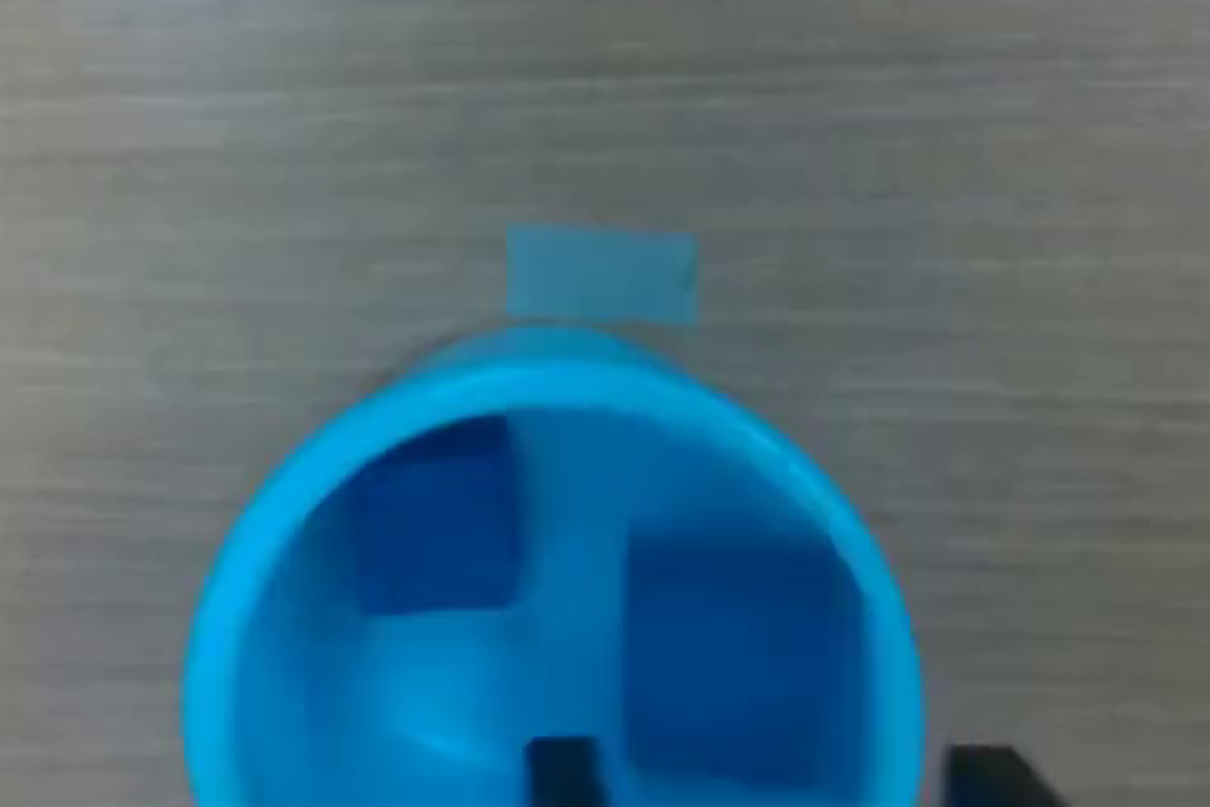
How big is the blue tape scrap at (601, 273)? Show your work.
True size ~ 3.3 cm
Edge pixels: (509, 270), (698, 277)
Size in the image = sqrt((698 - 509)**2 + (277 - 270)**2) = 189 px
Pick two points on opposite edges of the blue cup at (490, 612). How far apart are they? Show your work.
True size ~ 9.5 cm
Edge pixels: (200, 612), (903, 612)
Size in the image = 903 - 200 = 703 px
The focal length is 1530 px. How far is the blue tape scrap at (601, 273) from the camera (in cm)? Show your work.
Distance from the camera = focal length * true size / size in the image = 1530 * 3.3 / 189 = 26.7 cm
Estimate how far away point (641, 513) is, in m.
0.272
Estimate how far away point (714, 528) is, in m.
0.266
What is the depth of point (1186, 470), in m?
0.274
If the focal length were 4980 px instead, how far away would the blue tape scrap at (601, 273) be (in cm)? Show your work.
Distance from the camera = focal length * true size / size in the image = 4980 * 3.3 / 189 = 87.0 cm
